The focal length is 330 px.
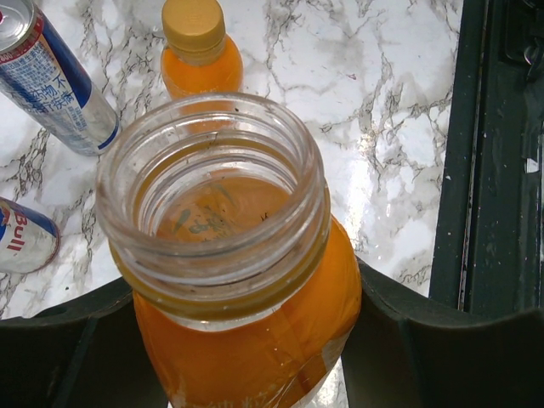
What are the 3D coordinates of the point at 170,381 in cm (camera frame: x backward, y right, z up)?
(-7.6, -2.4, -4.0)

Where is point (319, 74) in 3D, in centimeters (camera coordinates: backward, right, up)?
(-34.7, 4.7, 14.0)

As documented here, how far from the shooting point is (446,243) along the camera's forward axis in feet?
1.026

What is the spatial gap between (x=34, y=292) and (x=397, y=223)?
1.053 feet

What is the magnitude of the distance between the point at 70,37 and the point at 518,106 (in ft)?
1.566

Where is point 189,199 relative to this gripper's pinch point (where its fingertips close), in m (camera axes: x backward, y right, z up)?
(0.058, -0.017, 0.021)

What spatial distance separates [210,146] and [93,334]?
51 millimetres

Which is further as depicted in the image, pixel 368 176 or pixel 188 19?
pixel 368 176

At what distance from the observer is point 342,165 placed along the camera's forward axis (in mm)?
322

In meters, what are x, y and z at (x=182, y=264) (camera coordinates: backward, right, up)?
(-0.062, -0.017, -0.010)

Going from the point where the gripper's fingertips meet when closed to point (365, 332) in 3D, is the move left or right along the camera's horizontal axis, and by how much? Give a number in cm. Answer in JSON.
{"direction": "right", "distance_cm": 3.1}

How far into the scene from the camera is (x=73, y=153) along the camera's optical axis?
307mm

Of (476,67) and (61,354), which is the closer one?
(61,354)

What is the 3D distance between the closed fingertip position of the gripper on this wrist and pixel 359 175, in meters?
0.199

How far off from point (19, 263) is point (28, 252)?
1.2cm

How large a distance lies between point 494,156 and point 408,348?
13.85 inches

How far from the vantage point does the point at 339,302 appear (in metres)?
0.079

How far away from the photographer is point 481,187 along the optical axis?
1.084 ft

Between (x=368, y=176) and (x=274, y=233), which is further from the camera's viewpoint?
(x=368, y=176)

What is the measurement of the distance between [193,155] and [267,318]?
46mm

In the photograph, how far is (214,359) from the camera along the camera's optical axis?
0.070 m

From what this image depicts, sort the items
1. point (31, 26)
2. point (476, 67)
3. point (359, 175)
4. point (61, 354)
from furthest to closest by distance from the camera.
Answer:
1. point (476, 67)
2. point (359, 175)
3. point (31, 26)
4. point (61, 354)

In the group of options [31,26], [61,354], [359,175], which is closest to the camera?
[61,354]

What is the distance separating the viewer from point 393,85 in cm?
35.0

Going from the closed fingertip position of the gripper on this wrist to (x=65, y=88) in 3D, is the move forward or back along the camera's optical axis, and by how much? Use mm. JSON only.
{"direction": "forward", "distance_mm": 76}

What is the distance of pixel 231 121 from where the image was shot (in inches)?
3.52

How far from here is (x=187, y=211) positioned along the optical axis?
0.297 ft
